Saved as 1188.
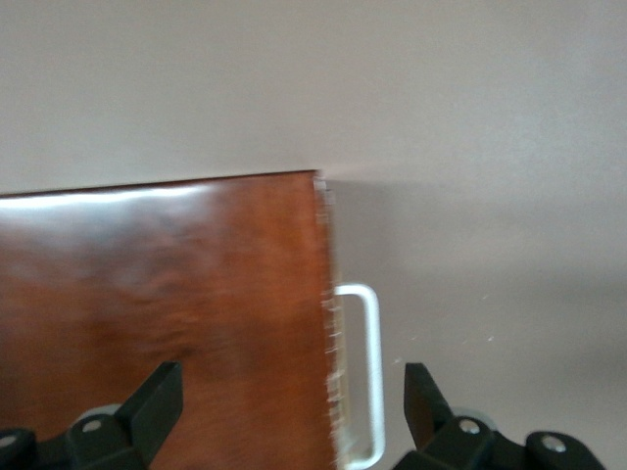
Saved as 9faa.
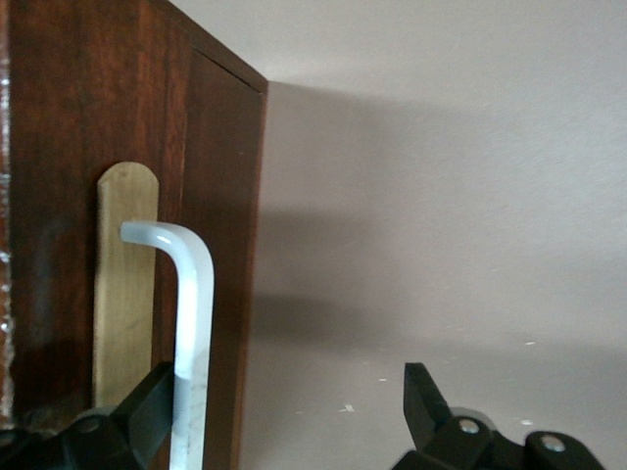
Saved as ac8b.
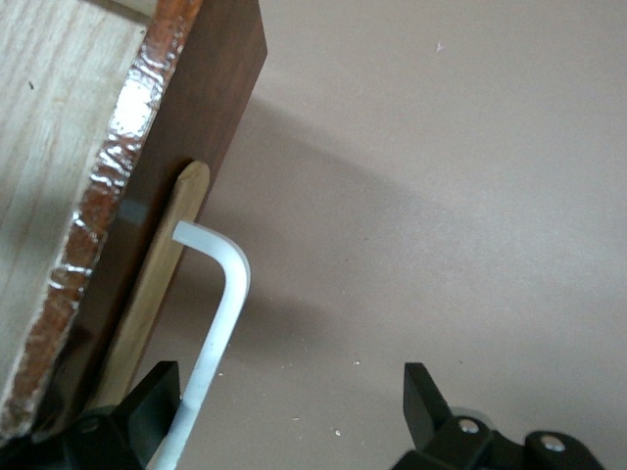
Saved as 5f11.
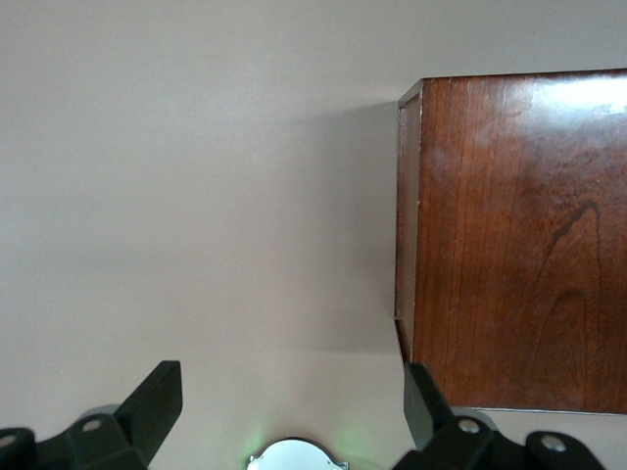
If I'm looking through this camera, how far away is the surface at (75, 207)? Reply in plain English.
The distance from the camera to the surface at (75, 207) is 64 centimeters.
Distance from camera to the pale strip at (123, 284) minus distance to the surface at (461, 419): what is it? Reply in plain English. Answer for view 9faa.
With the surface at (461, 419) set to zero depth, the pale strip at (123, 284) sits at 3 centimeters.
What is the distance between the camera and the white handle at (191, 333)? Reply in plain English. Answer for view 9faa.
Seen from the camera, the white handle at (191, 333) lies at a depth of 13 centimeters.
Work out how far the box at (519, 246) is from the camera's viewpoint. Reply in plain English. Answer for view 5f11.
In camera coordinates, the box at (519, 246) has a depth of 37 centimeters.
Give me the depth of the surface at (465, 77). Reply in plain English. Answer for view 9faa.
Along the camera's viewing axis, the surface at (465, 77) is 24 centimeters out.
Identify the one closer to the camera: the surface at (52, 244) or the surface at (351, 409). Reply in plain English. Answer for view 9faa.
Of the surface at (52, 244) and the surface at (351, 409), the one in front from the camera's view is the surface at (52, 244).
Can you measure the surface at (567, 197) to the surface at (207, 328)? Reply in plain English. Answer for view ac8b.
Between the surface at (567, 197) and the surface at (207, 328), the distance is 28 centimeters.
